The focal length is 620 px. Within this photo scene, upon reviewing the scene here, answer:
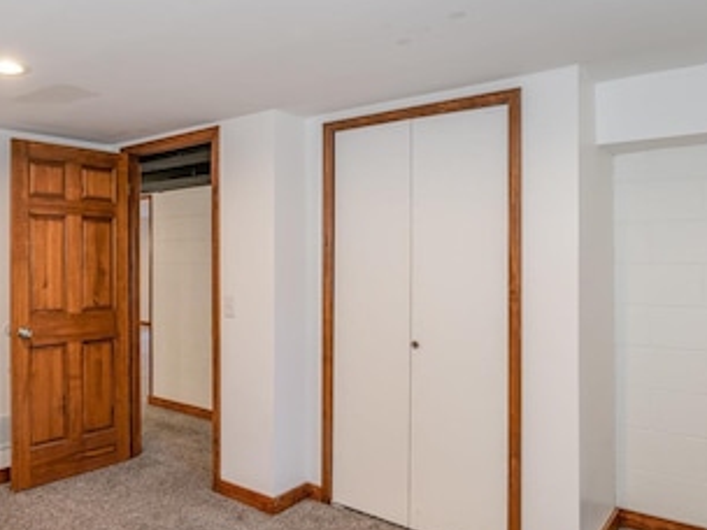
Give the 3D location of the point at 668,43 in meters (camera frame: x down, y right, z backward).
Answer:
(-0.85, 1.15, -2.72)

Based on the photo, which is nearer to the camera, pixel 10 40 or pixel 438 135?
pixel 10 40

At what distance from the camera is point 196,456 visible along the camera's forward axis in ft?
14.1

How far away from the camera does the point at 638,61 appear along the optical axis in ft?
9.67

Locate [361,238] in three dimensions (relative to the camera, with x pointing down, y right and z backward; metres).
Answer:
(-0.14, 0.01, -3.54)

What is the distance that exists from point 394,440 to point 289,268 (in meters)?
1.10

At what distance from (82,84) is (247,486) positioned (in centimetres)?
238

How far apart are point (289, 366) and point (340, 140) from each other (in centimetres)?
132

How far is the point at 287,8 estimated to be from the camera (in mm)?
2052

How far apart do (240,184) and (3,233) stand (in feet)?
5.13

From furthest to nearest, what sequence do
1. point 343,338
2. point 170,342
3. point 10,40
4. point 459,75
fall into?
point 170,342, point 343,338, point 459,75, point 10,40

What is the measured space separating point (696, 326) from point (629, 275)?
378 mm

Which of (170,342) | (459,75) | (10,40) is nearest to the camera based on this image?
(10,40)

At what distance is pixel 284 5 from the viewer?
2.03 m

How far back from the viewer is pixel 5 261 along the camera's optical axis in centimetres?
361

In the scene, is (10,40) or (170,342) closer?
(10,40)

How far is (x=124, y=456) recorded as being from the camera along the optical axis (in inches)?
160

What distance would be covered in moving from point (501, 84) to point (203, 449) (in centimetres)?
312

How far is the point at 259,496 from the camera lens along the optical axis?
349 centimetres

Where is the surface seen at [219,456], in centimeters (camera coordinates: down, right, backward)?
(116, -82, -367)

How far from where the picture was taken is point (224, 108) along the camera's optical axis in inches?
132

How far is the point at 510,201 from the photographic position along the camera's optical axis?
10.1 ft
